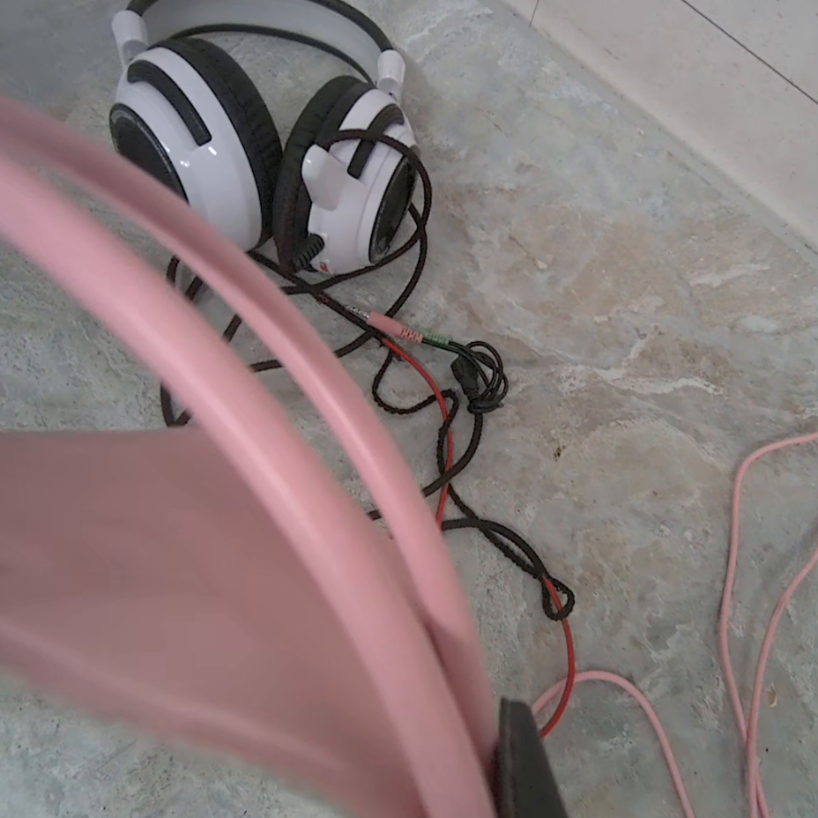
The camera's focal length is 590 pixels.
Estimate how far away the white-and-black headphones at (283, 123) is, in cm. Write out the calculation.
Actual span ≈ 14.6 cm
Opposite edges: (109, 118), (409, 127)
Apparent span = √((409 − 109)² + (127 − 118)²) = 300 px
Distance from the camera = focal length × actual span / apparent span = 590 × 14.6 / 300 = 28.7 cm
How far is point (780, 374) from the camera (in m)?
0.431
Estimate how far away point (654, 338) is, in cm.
41.6
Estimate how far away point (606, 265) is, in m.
0.430
